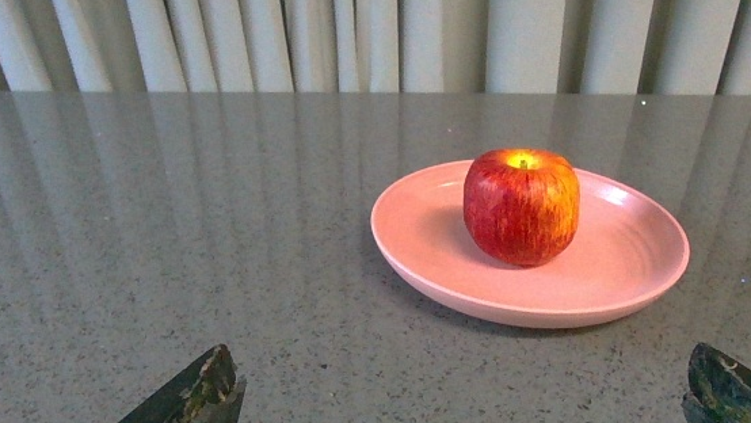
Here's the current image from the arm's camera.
Q1. Reading the photo left to right like a line of English text, do you come to the plate at (628, 251) before or after the photo's centre?
A1. after

Q2. The plate at (628, 251) never gets reached by a sideways scan starting at the image centre if the scan goes which way, right or left?
A2. left

Q3. Suppose the apple is slid to the left in the camera's view while the gripper stays still. Relative to the gripper, is the apple moving toward it or away from it?
A3. toward it

